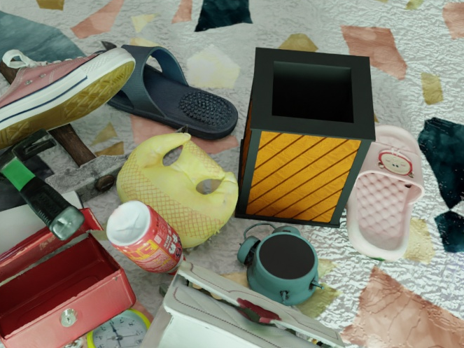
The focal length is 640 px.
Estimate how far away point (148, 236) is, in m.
0.732
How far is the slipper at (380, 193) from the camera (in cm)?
85.3
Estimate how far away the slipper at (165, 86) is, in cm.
95.6
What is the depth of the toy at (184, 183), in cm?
83.5
